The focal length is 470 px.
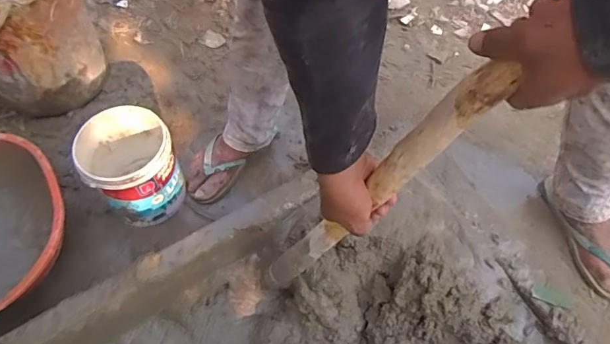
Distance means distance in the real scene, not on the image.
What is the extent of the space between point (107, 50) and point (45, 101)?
0.227m

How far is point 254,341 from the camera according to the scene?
858 mm

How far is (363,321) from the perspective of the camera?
0.824 meters

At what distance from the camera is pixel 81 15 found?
1.071 meters

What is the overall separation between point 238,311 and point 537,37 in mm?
738

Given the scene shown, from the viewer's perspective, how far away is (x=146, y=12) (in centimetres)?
135.3

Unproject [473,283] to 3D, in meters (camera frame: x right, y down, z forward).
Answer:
(0.282, 0.189, 0.799)

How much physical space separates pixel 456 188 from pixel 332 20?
60.5 centimetres

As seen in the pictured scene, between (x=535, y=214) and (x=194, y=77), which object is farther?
(x=194, y=77)

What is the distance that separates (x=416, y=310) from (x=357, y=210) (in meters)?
0.324

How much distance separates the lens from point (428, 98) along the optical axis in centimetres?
119.8

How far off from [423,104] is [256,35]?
23.67 inches

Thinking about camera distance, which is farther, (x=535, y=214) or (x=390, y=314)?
(x=535, y=214)

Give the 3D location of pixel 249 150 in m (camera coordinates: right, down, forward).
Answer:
(-0.125, -0.047, 1.037)

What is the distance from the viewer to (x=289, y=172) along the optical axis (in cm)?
104.8

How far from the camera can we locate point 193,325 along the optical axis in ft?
2.885

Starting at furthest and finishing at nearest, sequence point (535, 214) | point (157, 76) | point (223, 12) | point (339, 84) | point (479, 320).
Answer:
1. point (223, 12)
2. point (157, 76)
3. point (535, 214)
4. point (479, 320)
5. point (339, 84)

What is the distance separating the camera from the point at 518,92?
0.379 m

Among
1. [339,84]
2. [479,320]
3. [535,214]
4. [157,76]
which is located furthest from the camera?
[157,76]

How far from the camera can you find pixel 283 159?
106.9 centimetres

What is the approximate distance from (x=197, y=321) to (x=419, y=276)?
0.422 metres

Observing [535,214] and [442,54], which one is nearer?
[535,214]

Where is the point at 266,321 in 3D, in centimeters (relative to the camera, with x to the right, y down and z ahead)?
(-7.3, 28.0, 87.5)
